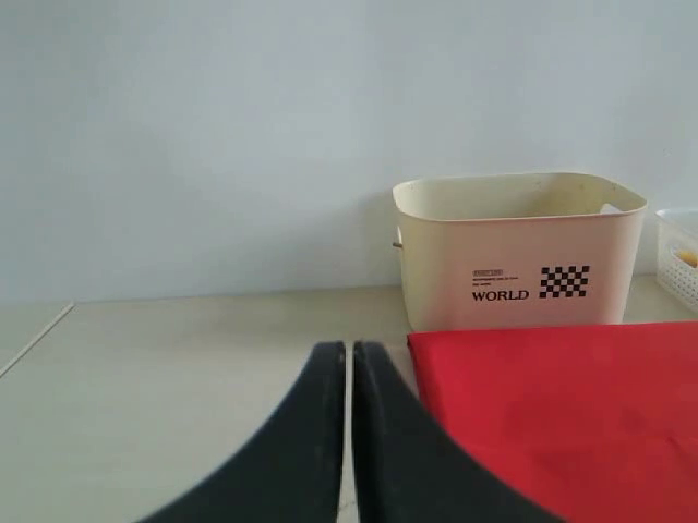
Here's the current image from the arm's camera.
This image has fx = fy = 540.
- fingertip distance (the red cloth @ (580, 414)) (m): 0.38
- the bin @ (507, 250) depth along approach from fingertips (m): 0.39
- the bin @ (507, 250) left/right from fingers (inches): 6 right
